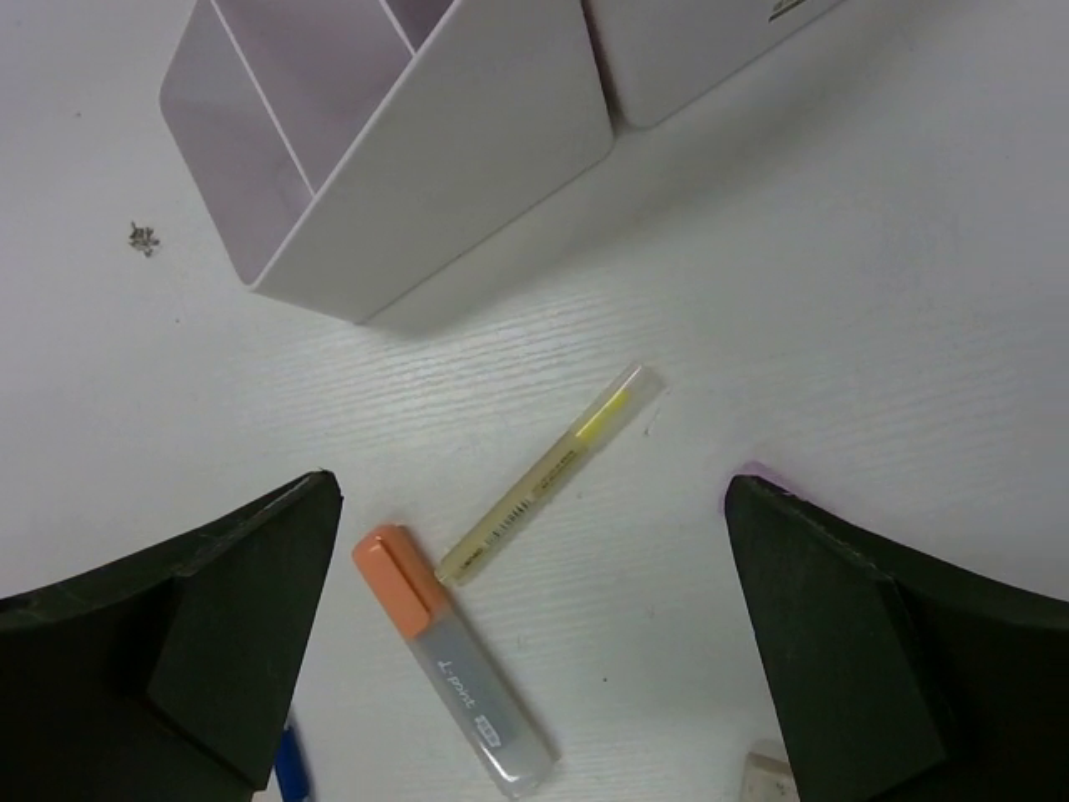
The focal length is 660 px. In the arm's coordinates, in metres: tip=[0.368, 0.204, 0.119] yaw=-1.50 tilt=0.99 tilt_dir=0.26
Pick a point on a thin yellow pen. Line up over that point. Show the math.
Thin yellow pen: at (545, 477)
Spot straight below the gripper: (615, 480)
Error right in the image ≈ -0.026 m
Error up in the image ≈ 0.001 m
Image right, in the arm's axes = (cos(yaw), sin(yaw)) = (cos(-1.50), sin(-1.50)) = (0.071, -0.997)
Image up, in the arm's axes = (-sin(yaw), cos(yaw)) = (0.997, 0.071)
Move = error right × image right + error up × image up = -0.026 × (0.071, -0.997) + 0.001 × (0.997, 0.071) = (-0.001, 0.026) m
Target = tip + move = (0.368, 0.204) + (-0.001, 0.026) = (0.367, 0.230) m
Length of the move = √((-0.001)² + 0.026²) = 0.026 m
Lined up before the move (within 0.02 m)? 0.026 ≥ 0.02, so no
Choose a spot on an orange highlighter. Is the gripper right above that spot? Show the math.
Orange highlighter: at (451, 659)
Spot straight below the gripper: (615, 480)
Error right in the image ≈ -0.063 m
Error up in the image ≈ -0.070 m
Image right, in the arm's axes = (cos(yaw), sin(yaw)) = (cos(-1.50), sin(-1.50)) = (0.071, -0.997)
Image up, in the arm's axes = (-sin(yaw), cos(yaw)) = (0.997, 0.071)
Move = error right × image right + error up × image up = -0.063 × (0.071, -0.997) + (-0.070) × (0.997, 0.071) = (-0.074, 0.058) m
Target = tip + move = (0.368, 0.204) + (-0.074, 0.058) = (0.294, 0.262) m
Length of the move = √((-0.074)² + 0.058²) = 0.094 m
Lined up (within 0.02 m)? 0.094 ≥ 0.02, so no
